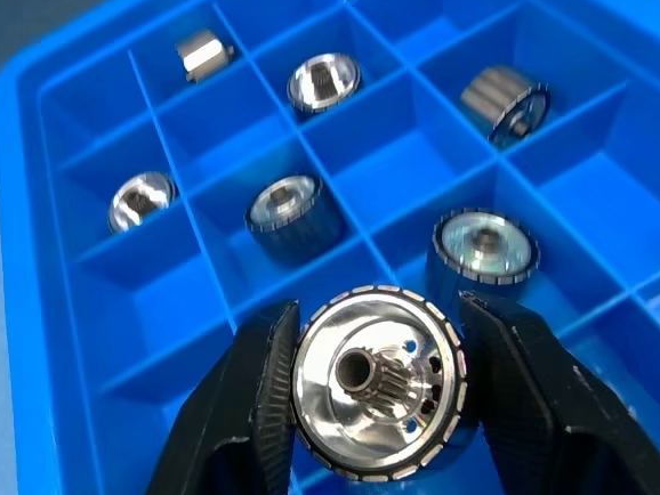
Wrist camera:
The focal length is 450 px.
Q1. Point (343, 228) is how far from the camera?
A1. 6.9 inches

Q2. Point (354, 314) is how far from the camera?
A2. 3.8 inches

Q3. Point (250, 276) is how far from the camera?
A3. 7.3 inches

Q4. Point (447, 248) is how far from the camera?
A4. 5.7 inches

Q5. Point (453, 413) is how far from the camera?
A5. 3.1 inches

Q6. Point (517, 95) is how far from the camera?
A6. 6.4 inches

